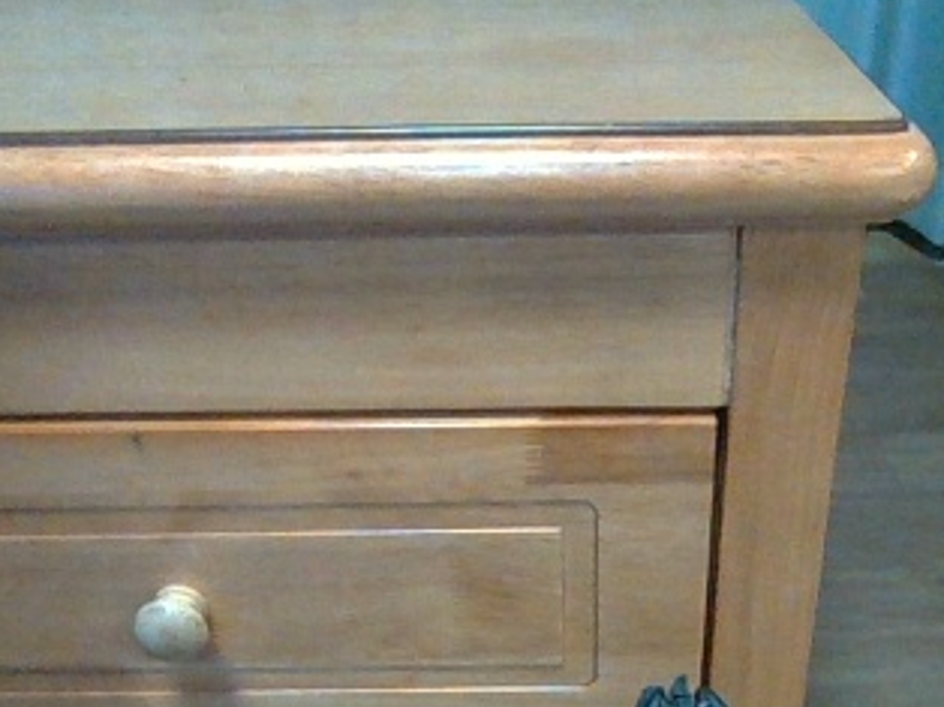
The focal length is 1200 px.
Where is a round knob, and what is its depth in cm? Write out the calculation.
Position in the image: (172, 627)
Endpoints: (172, 585), (172, 660)
Size in the image = 660 - 585 = 75 px
Actual size ≈ 2.5 cm
Depth = focal length * actual size / size in the image = 1200 * 2.5 / 75 = 40.0 cm
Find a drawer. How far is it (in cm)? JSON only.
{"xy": [452, 582], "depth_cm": 41.4}
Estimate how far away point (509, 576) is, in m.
0.413
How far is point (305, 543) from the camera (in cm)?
40.5
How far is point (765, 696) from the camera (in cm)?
43.9
